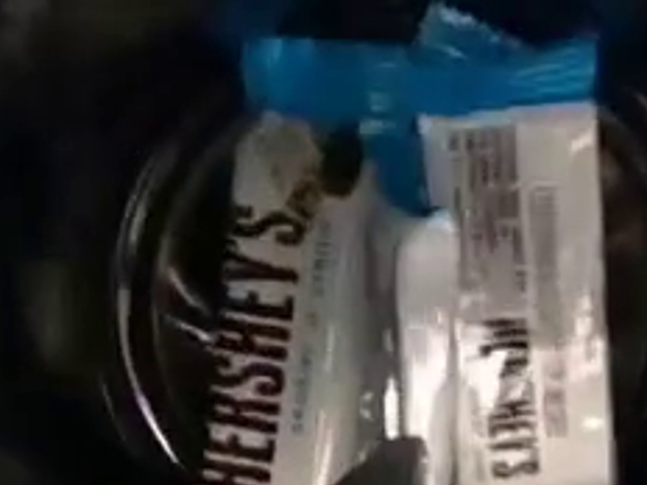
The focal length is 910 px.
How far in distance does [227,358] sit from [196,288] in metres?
0.01

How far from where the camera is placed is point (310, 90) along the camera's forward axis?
15.5cm

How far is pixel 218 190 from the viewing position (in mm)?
160

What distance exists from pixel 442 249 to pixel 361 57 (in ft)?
0.11

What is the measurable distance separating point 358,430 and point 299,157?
0.05 meters

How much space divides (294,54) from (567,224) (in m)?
0.05

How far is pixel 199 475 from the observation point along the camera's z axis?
0.16 metres

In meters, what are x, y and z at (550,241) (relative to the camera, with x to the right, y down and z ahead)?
(0.039, 0.000, 0.153)

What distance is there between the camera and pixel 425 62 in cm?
15.2

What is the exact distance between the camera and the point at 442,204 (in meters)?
0.15

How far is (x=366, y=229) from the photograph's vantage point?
0.16 metres

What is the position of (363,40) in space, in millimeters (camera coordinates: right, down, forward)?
(7, -33, 152)

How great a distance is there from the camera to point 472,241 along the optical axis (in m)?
0.15

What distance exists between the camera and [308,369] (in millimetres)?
161

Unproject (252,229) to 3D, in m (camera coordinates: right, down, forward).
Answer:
(-0.011, -0.002, 0.161)

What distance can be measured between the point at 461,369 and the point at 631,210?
0.04 m

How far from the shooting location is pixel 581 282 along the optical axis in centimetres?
15.4

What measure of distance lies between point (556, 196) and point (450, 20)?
0.03 m
